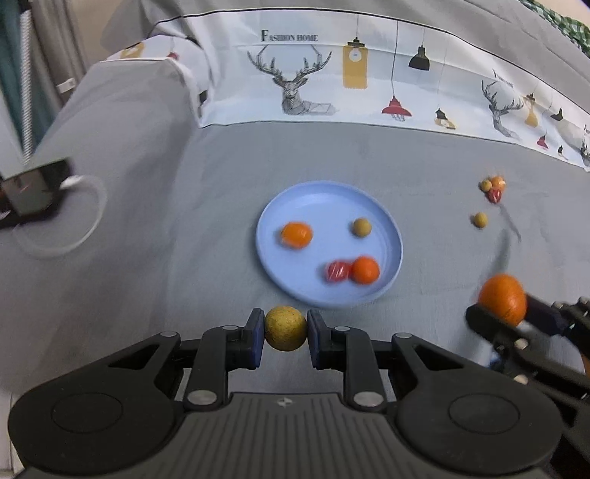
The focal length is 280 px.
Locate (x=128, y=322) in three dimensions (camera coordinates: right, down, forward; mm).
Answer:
(-170, 84, 244)

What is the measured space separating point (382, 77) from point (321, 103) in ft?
0.584

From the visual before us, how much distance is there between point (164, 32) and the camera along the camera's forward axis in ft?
1.531

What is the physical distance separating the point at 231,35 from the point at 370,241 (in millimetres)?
530

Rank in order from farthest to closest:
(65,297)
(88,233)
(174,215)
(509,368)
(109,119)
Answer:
(174,215) → (109,119) → (88,233) → (65,297) → (509,368)

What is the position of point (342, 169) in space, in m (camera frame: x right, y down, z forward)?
(0.085, -0.124, 0.488)

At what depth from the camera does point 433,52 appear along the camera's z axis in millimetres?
530

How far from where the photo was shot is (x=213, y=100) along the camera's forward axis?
0.571 metres

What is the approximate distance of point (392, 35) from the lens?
20.17 inches

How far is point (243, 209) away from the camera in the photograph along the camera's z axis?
417mm

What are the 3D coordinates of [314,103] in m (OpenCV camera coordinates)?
(0.046, -0.316, 0.602)

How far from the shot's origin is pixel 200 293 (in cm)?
33.3

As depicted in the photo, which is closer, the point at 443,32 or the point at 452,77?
the point at 443,32

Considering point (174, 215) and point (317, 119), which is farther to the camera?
point (317, 119)

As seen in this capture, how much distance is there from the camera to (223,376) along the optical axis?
0.226ft

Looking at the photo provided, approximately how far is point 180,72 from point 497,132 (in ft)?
2.717

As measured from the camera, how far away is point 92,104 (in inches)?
11.68

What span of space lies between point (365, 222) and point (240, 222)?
0.585ft

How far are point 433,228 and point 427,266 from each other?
0.262 ft

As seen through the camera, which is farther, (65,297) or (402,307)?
(402,307)

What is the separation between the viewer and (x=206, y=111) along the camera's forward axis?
55.5 centimetres

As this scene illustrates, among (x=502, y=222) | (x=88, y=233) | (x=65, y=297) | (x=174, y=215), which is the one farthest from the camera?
(x=502, y=222)

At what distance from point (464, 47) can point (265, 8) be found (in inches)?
19.81
